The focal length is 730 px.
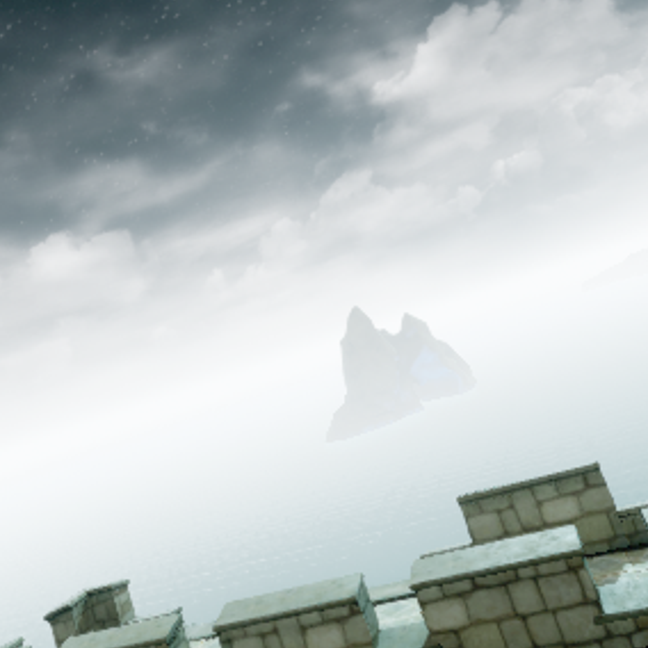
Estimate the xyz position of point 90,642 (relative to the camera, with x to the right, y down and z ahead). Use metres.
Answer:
(-3.85, 4.98, 11.90)

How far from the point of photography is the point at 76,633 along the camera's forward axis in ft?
48.7

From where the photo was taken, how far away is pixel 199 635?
49.1 ft

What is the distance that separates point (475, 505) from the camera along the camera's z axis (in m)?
13.5

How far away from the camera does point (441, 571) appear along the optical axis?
407 inches

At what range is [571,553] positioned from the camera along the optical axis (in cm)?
978

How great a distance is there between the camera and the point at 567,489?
1310 cm

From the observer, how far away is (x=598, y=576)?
12.2 m

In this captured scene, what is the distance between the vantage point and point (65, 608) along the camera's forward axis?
48.6ft

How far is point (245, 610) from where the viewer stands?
11166 mm

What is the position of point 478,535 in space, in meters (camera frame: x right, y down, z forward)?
(2.49, 3.50, 13.51)

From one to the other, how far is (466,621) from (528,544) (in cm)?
127

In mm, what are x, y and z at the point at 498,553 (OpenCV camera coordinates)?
(2153, 2884, 10294)

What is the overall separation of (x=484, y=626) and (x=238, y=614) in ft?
11.3

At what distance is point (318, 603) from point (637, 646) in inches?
154
